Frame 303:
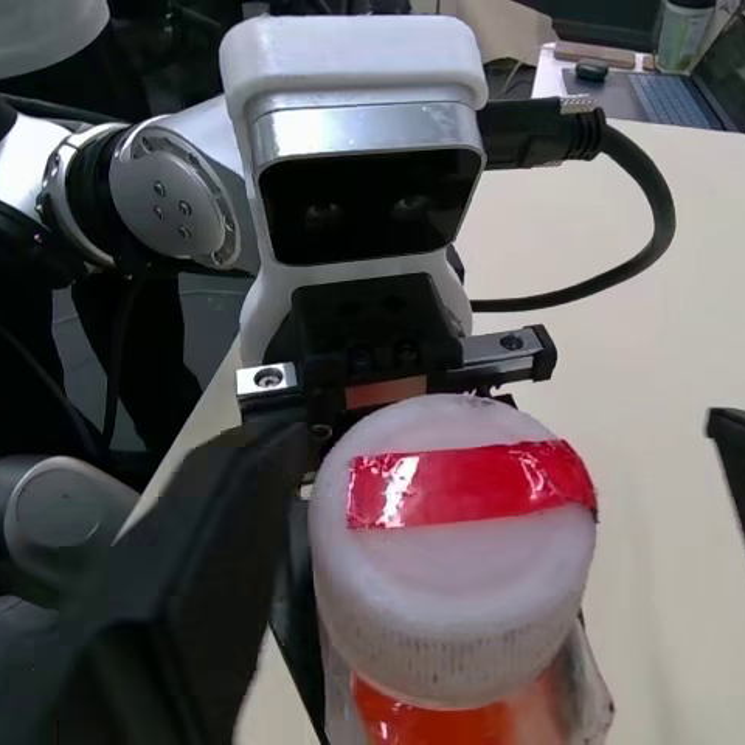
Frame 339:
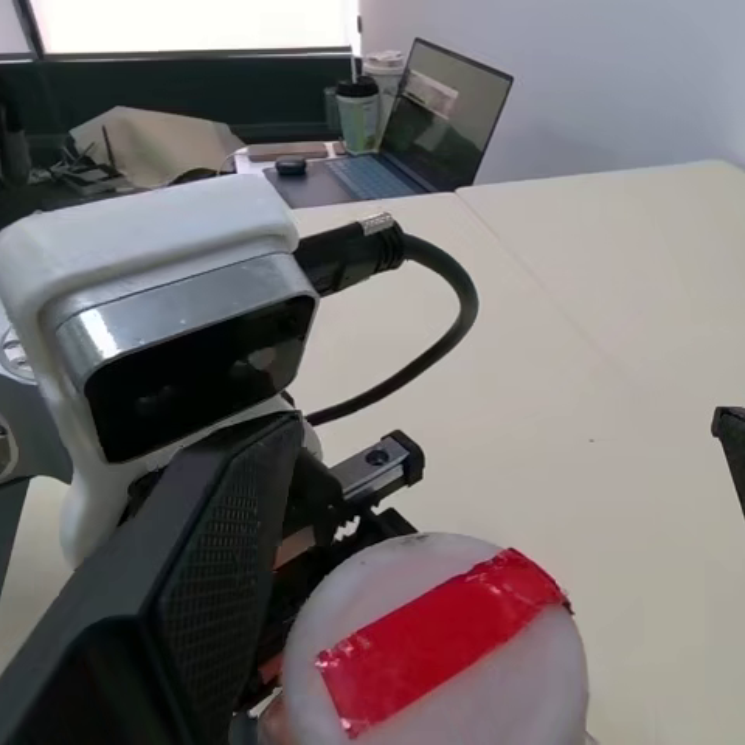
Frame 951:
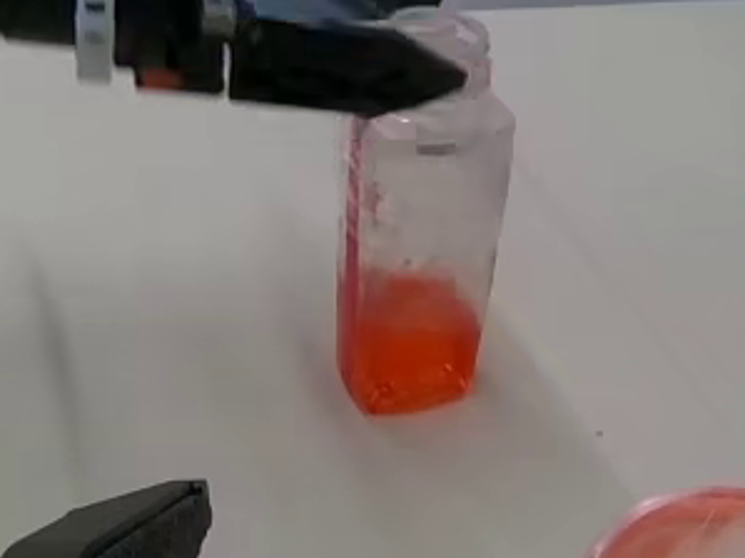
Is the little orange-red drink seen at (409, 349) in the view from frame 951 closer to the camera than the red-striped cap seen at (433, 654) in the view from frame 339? No
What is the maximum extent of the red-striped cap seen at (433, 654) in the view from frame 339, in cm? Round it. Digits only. 4
